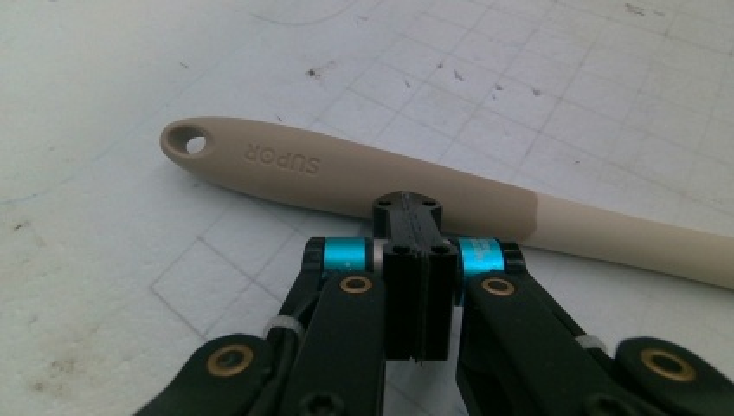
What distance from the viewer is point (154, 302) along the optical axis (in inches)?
4.28

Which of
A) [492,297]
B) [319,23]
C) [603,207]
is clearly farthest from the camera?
[319,23]

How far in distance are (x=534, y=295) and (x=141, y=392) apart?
3.88 inches

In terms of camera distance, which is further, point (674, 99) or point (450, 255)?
point (674, 99)

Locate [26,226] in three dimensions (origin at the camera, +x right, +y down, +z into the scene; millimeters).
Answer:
(-113, 6, 124)

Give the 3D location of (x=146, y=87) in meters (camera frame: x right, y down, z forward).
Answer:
(-0.093, -0.050, 0.156)

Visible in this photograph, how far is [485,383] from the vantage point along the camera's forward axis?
6.3 centimetres

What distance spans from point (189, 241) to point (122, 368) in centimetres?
3.8

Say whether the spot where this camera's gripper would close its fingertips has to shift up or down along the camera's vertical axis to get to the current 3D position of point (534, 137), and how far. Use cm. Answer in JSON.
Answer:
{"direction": "up", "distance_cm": 3.2}

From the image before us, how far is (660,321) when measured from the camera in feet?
0.328

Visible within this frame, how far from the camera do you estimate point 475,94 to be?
14.5 cm

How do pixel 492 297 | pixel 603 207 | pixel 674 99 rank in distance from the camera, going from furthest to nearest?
pixel 674 99
pixel 603 207
pixel 492 297

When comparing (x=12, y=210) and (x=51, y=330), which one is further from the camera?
(x=12, y=210)

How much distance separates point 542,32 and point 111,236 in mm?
185

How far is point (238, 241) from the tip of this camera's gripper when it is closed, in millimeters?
50

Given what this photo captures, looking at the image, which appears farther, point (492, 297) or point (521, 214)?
point (521, 214)

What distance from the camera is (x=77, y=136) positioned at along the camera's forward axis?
0.144m

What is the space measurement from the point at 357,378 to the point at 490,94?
0.128 meters

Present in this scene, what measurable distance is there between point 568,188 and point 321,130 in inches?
3.44

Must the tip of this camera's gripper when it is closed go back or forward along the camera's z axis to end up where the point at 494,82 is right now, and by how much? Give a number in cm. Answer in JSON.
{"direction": "forward", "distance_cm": 3.5}

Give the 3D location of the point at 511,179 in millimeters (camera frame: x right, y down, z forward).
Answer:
(48, -10, 125)

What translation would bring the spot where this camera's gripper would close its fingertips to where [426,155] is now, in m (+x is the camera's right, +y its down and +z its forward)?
(0.011, -0.026, 0.018)

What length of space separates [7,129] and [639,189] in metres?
0.233

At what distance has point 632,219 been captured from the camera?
108 mm

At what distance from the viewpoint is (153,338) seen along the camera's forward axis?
10.3cm

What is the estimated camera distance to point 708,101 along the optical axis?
0.138 m

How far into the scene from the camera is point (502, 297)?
64 millimetres
